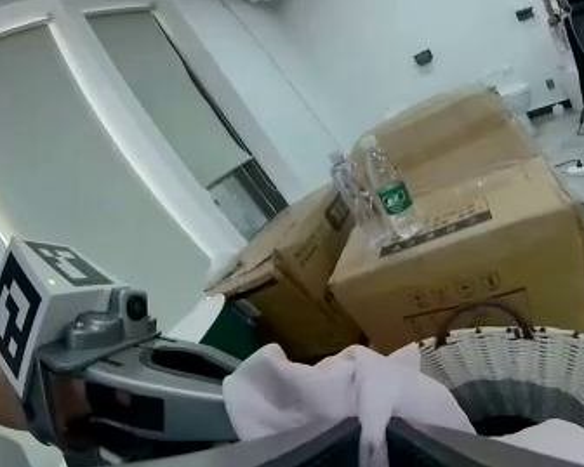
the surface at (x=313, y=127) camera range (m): 2.529
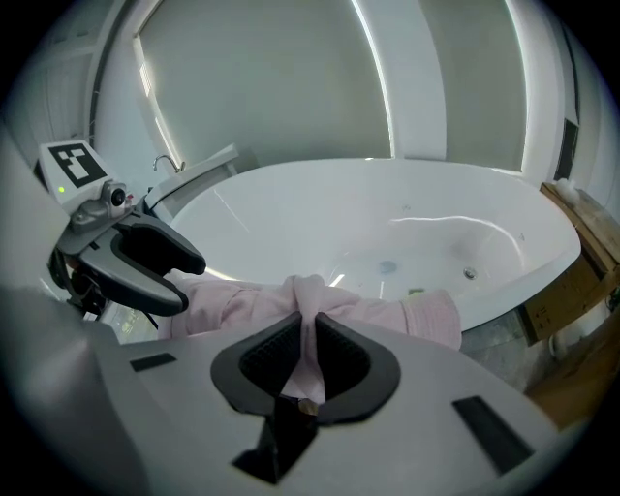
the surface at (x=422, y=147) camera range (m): 0.474
